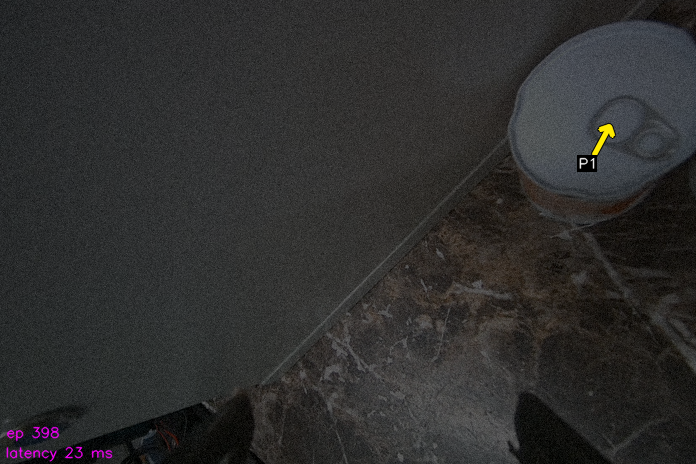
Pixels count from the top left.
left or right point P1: right
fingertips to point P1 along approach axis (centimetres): 7.3
